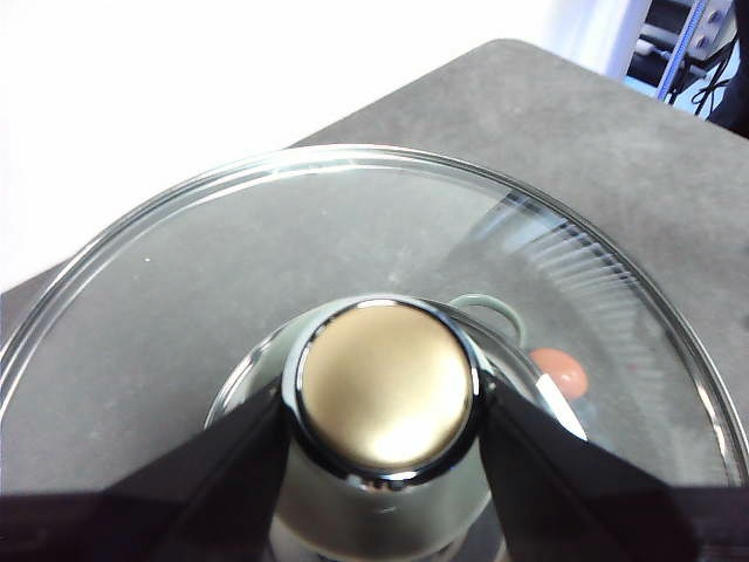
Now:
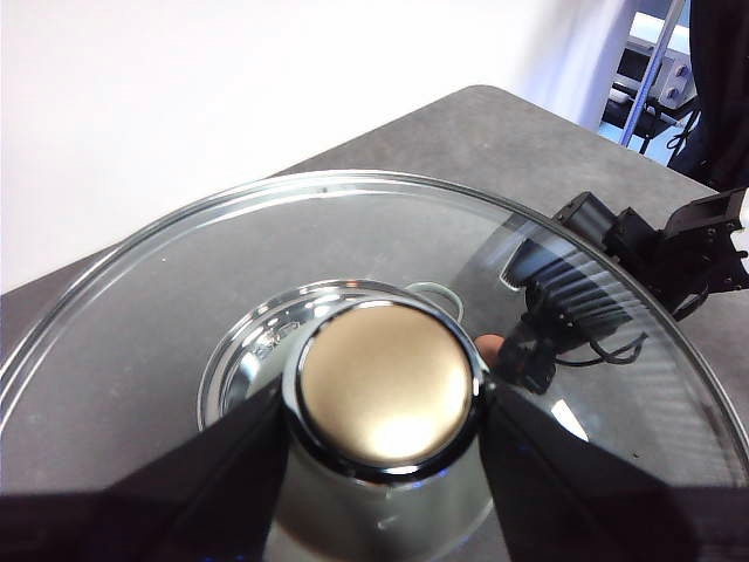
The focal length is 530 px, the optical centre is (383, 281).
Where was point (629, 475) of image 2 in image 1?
on the gripper
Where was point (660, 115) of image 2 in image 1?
[689, 67]
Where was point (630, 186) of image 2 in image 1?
[687, 155]
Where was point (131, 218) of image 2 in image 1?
[111, 213]
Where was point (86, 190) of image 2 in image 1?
[53, 184]
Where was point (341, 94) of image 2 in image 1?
[349, 55]
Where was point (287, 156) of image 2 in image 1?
[289, 131]
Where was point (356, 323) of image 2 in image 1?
moved
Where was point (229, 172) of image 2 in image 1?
[224, 153]
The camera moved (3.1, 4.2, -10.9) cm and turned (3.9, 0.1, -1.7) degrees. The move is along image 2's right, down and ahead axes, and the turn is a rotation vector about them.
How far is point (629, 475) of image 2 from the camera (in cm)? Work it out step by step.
In image 1: it moves with the camera, so can't triangulate
Estimated depth ≈ 8.2 cm
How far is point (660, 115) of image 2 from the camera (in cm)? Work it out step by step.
In image 1: (689, 67)
Lens distortion: small
Corrected for the turn = (689, 67) rotated by (-3.9, -0.1, 1.7) degrees = (686, 117)
Parallax in x = 686 - 660 = 26 px
Pixels from centre = 686 - 383 = 303 px
Depth = (focal length * move right - pixels from centre * move ahead) / parallax = (530 * 3.1 - 303 * (-10.9)) / 26 = (1643 - (-3302.7)) / 26 = 4945.7 / 26 = 190.2 cm
